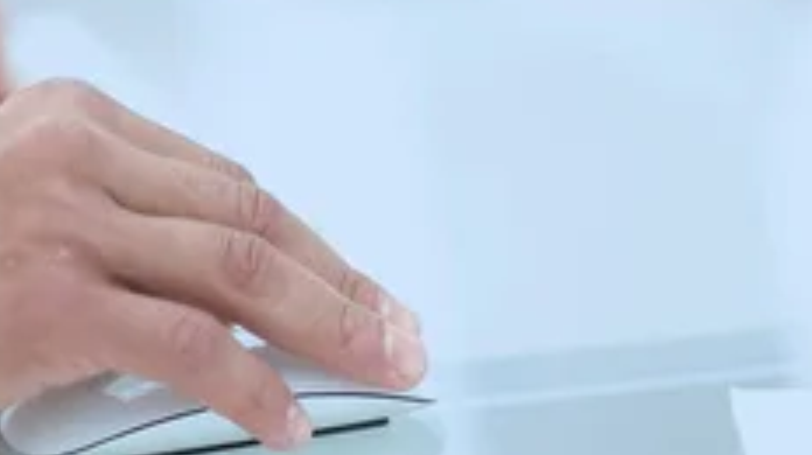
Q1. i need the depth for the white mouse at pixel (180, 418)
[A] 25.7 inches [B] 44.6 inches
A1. B

